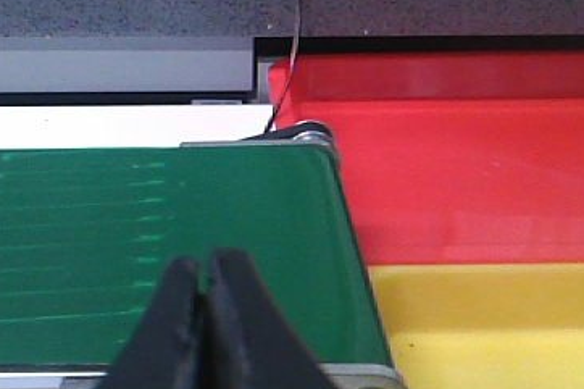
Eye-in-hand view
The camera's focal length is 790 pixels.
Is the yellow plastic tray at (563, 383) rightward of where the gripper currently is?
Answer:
Yes.
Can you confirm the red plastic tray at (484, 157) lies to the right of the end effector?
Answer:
Yes.
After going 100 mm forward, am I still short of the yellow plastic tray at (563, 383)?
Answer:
Yes.
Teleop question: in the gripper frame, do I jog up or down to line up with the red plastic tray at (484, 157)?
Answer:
Down.
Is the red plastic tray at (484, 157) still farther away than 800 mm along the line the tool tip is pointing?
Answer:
No.
